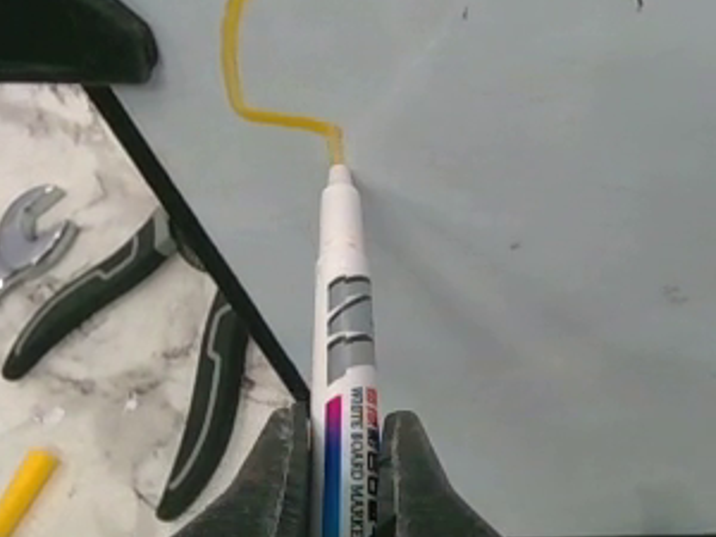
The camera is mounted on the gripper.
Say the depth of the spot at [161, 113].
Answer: 18.6cm
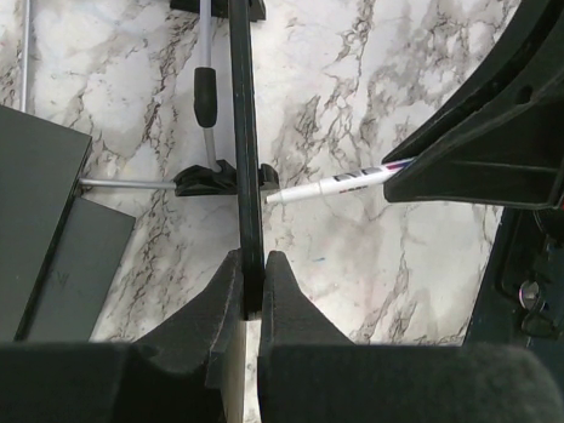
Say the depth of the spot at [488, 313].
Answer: 41.1cm
